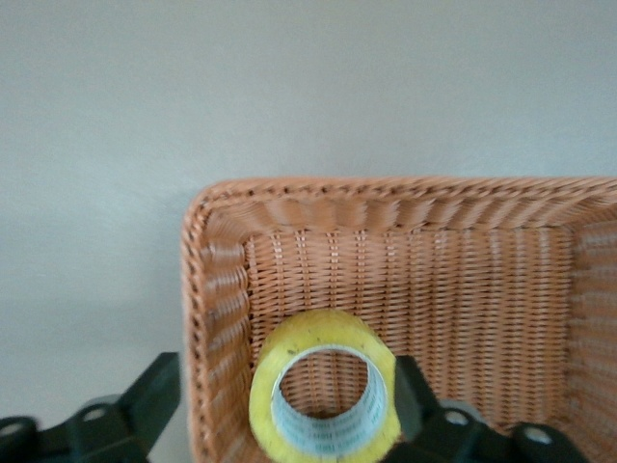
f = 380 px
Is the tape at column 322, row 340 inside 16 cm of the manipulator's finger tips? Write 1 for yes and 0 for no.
1
